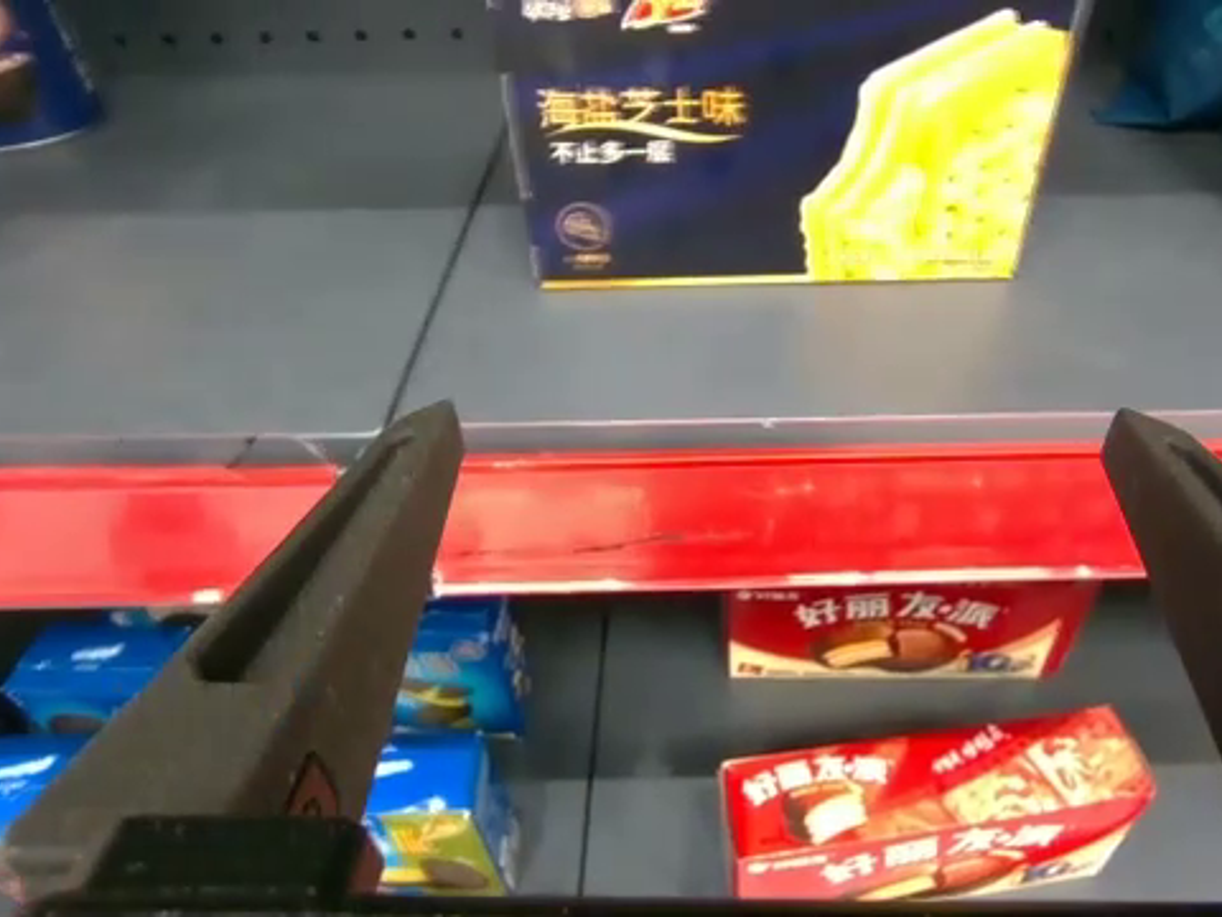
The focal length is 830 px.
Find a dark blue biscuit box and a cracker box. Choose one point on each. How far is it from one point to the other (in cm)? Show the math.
Dark blue biscuit box: pixel (441, 824), depth: about 44.8 cm
Cracker box: pixel (983, 811), depth: about 46.5 cm
Difference in the image plane: about 29.9 cm
Depth difference = 46.5 - 44.8 = 1.7 cm
Distance = sqrt(difference in the image plane^2 + depth difference^2) = sqrt(29.9^2 + 1.7^2) = 29.9 cm
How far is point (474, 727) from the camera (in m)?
0.596
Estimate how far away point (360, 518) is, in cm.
9.4
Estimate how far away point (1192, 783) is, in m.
0.576
